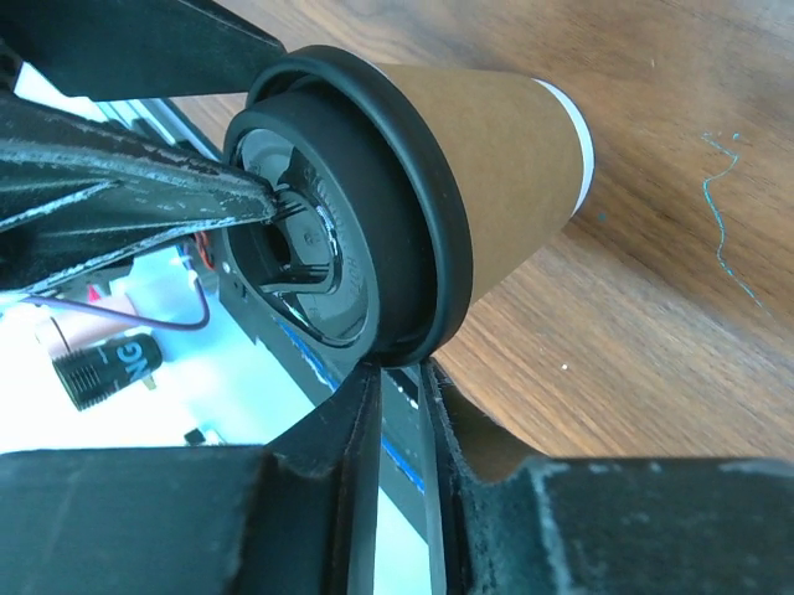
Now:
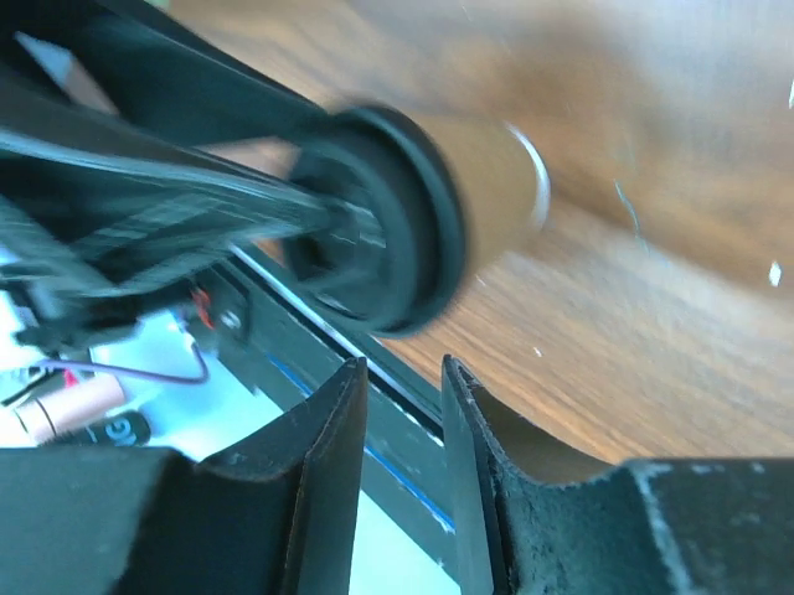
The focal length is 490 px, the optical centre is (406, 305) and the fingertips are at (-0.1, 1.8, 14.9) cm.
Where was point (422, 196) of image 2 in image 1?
[404, 196]
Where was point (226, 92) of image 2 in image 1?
[150, 22]
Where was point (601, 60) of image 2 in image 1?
[713, 3]
